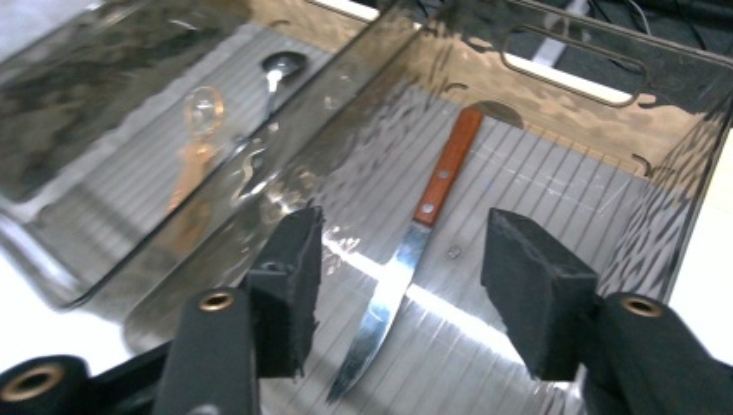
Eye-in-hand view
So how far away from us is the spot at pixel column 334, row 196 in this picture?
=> About 22.6 cm from the camera.
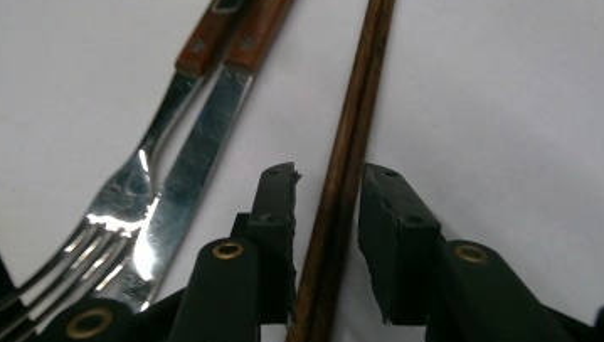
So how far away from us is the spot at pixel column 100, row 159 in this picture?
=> About 13.4 cm from the camera.
